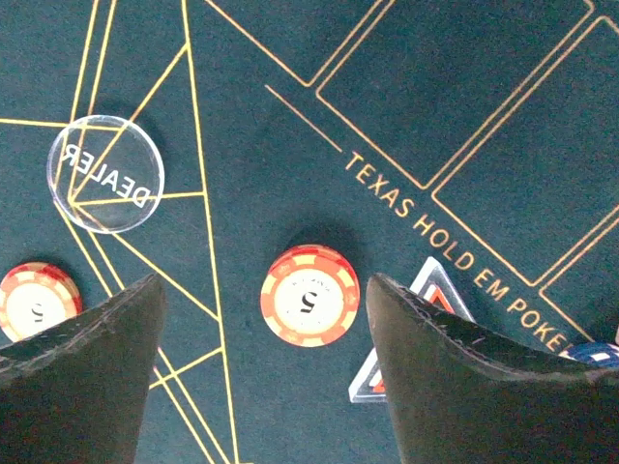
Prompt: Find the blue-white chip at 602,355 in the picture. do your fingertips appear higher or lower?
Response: higher

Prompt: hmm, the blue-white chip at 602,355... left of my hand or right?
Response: right

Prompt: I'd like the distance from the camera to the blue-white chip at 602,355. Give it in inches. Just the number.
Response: 6.6

